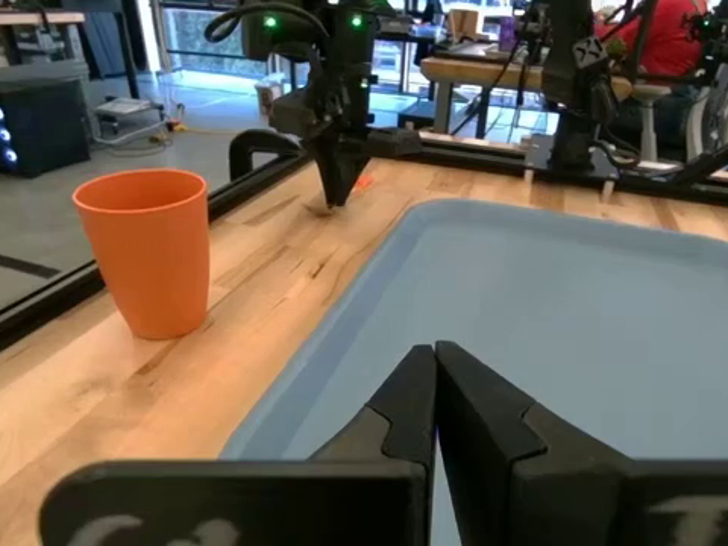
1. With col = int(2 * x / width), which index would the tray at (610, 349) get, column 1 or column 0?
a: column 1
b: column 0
a
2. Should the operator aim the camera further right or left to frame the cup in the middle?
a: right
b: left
b
